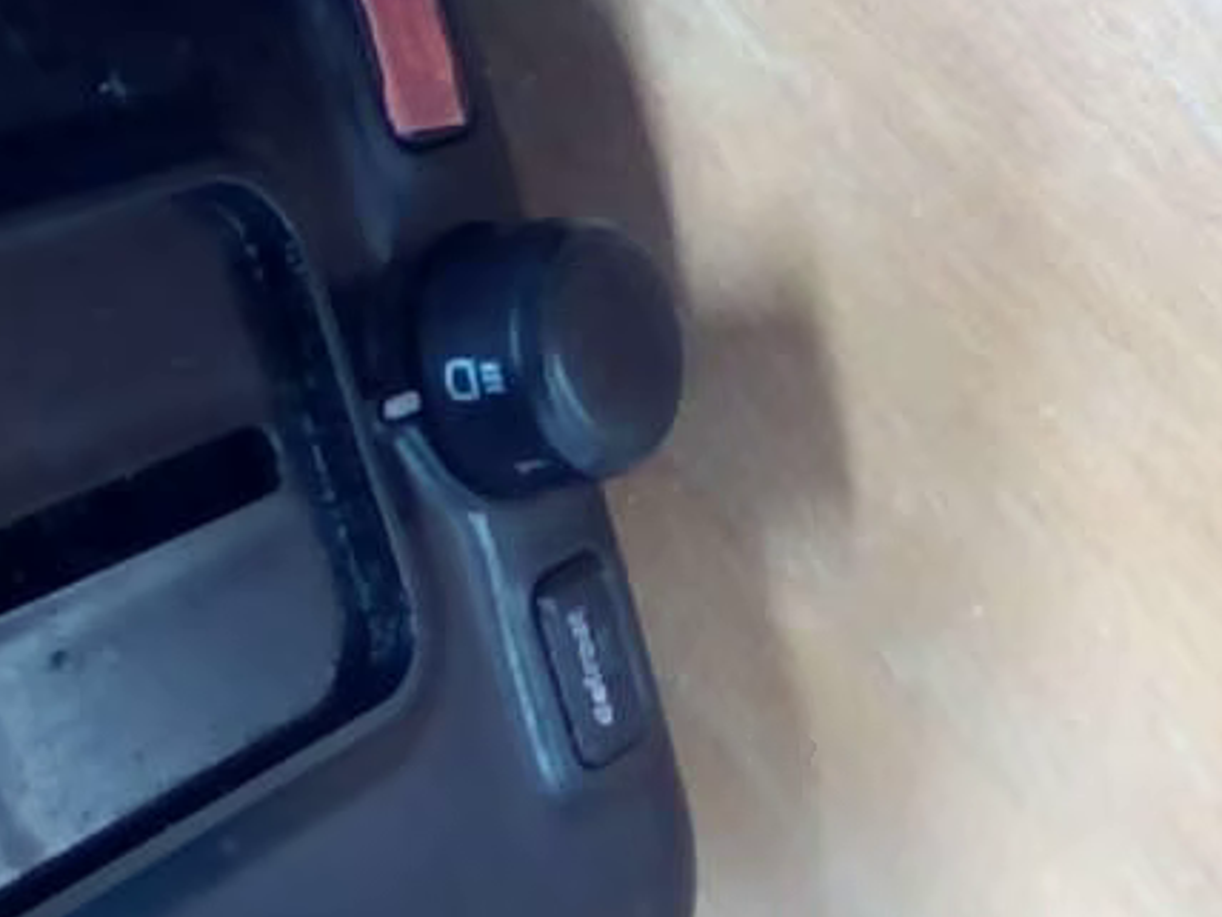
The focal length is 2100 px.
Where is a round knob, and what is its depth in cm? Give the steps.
Position in the image: (549, 318)
Opposite edges: (532, 225), (567, 483)
Size in pixels = √((567 − 532)² + (483 − 225)²) = 260 px
True size ≈ 3.4 cm
Distance = focal length × true size ÷ size in pixels = 2100 × 3.4 ÷ 260 = 27.5 cm
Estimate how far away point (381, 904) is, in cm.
26.8
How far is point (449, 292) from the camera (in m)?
0.277
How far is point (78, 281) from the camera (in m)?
0.241
